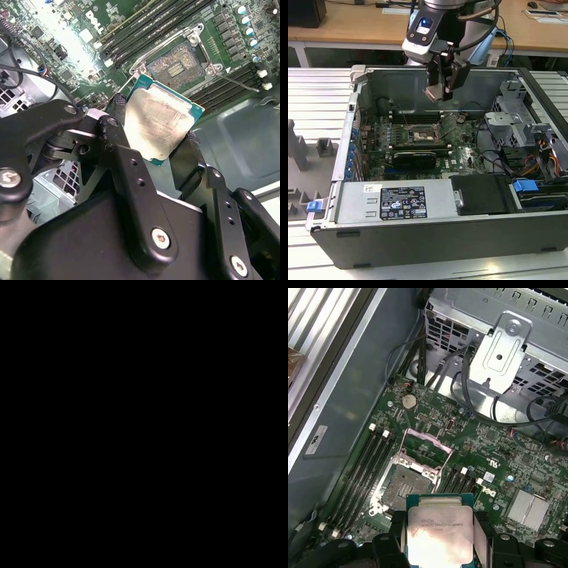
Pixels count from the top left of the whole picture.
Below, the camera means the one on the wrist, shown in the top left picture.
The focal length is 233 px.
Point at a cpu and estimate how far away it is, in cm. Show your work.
Location: (164, 116)
Edges: (126, 105), (183, 138)
Size in the image = √((183 − 126)² + (138 − 105)²) = 66 px
True size ≈ 4.2 cm
Distance from the camera = focal length × true size ÷ size in the image = 233 × 4.2 ÷ 66 = 14.8 cm
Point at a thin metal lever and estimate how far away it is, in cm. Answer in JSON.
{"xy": [238, 82], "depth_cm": 29.9}
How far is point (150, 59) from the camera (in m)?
0.28
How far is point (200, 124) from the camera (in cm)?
33.9
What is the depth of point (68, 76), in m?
0.30
